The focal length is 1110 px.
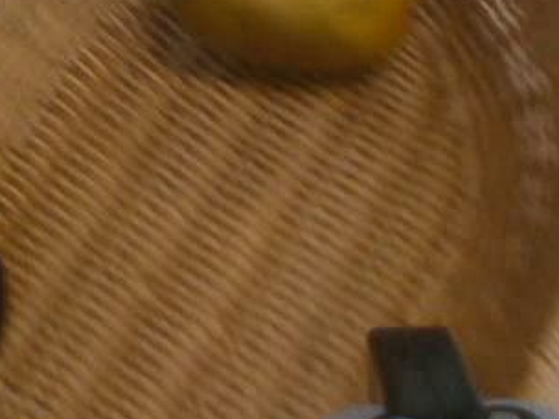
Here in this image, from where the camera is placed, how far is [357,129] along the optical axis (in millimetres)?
414

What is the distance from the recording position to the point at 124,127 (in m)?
0.426

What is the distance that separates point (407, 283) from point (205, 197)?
8.1 cm

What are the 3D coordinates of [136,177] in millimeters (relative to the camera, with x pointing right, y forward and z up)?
(-54, 420, 12)

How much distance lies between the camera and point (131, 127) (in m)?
0.426

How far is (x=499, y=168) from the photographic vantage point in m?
0.400

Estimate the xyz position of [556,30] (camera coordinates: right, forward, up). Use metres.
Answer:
(0.091, 0.376, 0.059)

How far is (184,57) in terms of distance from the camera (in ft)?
1.418

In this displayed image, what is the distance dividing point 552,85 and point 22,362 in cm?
21.1

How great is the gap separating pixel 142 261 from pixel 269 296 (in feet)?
0.162

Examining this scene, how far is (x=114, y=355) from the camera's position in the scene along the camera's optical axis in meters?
0.399

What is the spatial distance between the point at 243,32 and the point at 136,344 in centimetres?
11.8

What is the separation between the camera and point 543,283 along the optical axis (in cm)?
35.1

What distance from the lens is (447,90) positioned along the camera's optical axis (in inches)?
16.29

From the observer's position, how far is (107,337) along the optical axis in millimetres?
402

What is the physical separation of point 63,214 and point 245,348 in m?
0.088

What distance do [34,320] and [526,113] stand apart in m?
0.192

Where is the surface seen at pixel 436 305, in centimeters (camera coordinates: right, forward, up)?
(5.4, 38.9, -3.4)
